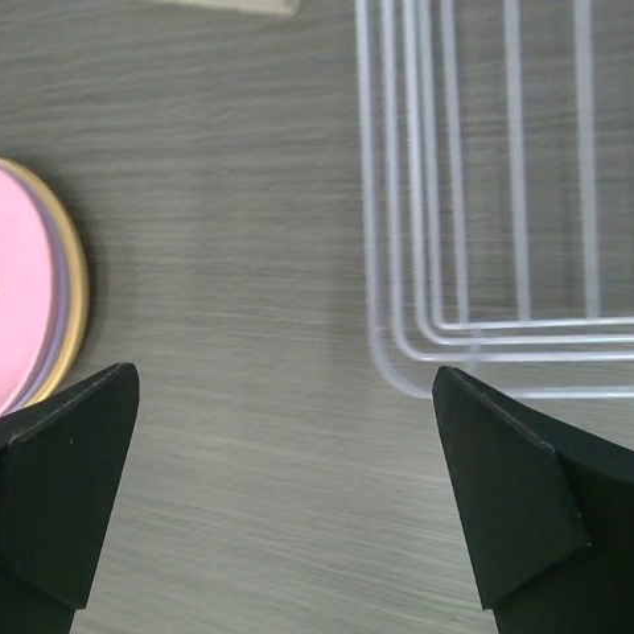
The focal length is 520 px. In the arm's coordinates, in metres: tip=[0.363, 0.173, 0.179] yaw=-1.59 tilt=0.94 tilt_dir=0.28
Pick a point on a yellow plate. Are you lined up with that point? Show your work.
Yellow plate: pixel (77, 267)
Where the gripper would land if it went straight down: (392, 350)
Offset right in the picture ≈ -0.203 m
Offset up in the picture ≈ 0.052 m
Picture right, in the arm's axes = (cos(yaw), sin(yaw)) = (cos(-1.59), sin(-1.59)) = (-0.019, -1.000)
Picture up, in the arm's axes = (-sin(yaw), cos(yaw)) = (1.000, -0.019)
Move = offset right × picture right + offset up × picture up = -0.203 × (-0.019, -1.000) + 0.052 × (1.000, -0.019) = (0.056, 0.202) m
Target = tip + move = (0.363, 0.173) + (0.056, 0.202) = (0.419, 0.375) m
Length of the move = √(0.056² + 0.202²) = 0.210 m
Lined up (within 0.02 m)? 0.210 ≥ 0.02, so no
